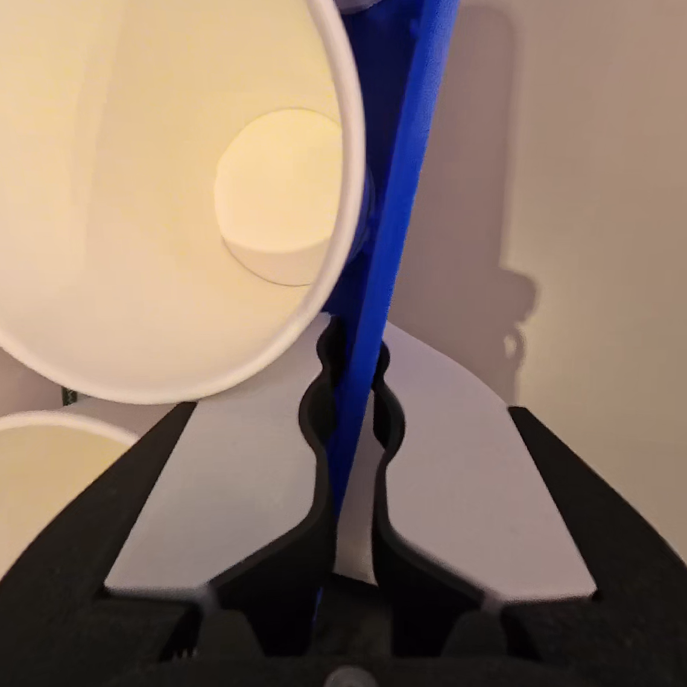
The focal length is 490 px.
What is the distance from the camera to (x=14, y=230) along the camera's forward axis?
0.105 m

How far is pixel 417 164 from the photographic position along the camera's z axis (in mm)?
93

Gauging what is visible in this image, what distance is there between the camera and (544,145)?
0.563 feet

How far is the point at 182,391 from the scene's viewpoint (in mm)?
92

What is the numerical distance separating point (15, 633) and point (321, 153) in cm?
14.3

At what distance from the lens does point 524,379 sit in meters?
0.193

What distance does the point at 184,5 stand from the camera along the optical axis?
0.329 ft

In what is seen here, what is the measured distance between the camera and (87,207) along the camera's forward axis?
11.9 cm

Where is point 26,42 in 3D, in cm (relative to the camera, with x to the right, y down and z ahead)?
(-6.0, -5.7, 9.7)

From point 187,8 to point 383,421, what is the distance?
92 mm

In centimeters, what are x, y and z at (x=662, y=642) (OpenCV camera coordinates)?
(3.8, 3.6, 5.6)

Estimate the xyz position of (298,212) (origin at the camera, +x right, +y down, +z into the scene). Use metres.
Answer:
(-0.014, -0.042, 0.160)

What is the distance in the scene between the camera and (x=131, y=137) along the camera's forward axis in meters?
0.125

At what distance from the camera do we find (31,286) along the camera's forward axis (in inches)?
4.10
